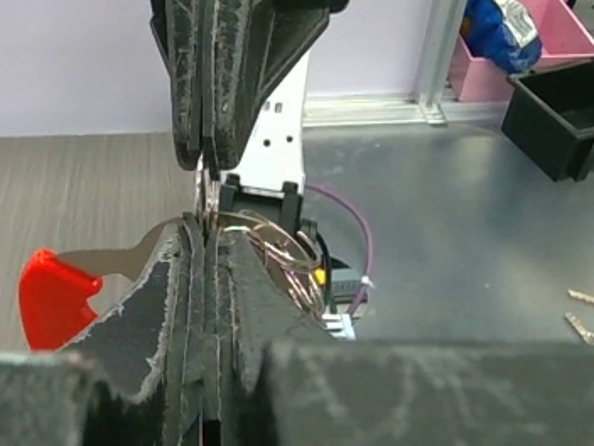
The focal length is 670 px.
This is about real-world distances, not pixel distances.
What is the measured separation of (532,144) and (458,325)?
0.271m

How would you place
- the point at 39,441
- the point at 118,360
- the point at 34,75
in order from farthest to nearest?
the point at 34,75 → the point at 118,360 → the point at 39,441

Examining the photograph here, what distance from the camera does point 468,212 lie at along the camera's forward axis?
749 mm

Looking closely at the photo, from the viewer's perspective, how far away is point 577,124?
853 millimetres

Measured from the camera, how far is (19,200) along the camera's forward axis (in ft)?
2.325

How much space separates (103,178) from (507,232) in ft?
1.465

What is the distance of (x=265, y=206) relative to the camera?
0.522 m

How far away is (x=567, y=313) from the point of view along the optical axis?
2.183 feet

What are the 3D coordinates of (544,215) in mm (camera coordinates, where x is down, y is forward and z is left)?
(-10, 754, -266)

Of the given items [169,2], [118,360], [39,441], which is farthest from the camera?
[169,2]

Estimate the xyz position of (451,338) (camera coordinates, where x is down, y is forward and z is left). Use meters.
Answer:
(0.104, 0.635, -0.138)

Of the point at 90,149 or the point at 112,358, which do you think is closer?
the point at 112,358

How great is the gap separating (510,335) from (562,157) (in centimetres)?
23.1

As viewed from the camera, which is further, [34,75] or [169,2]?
[34,75]

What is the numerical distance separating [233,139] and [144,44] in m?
0.665

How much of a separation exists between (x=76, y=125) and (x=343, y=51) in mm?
351

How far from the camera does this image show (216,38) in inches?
5.44

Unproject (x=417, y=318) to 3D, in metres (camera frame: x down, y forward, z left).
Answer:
(0.088, 0.648, -0.111)

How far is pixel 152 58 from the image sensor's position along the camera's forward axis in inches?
30.24

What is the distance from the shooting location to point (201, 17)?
138 mm

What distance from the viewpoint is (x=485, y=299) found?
2.194 ft

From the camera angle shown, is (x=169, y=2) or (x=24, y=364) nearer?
(x=24, y=364)
